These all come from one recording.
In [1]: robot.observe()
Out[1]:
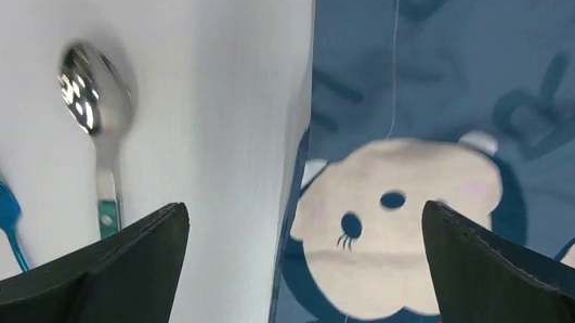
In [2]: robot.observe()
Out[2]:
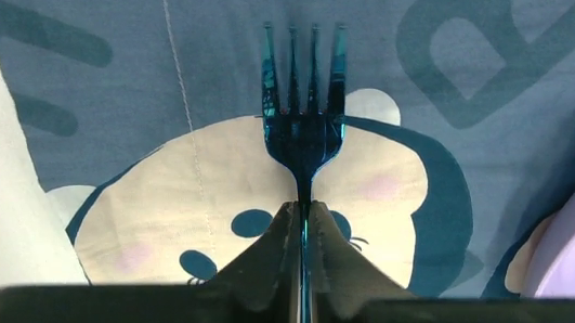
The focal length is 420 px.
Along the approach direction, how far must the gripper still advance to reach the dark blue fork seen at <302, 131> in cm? 0.8 cm
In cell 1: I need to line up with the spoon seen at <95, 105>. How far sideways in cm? left by 12.4 cm
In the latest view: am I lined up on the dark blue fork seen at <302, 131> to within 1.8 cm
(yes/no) no
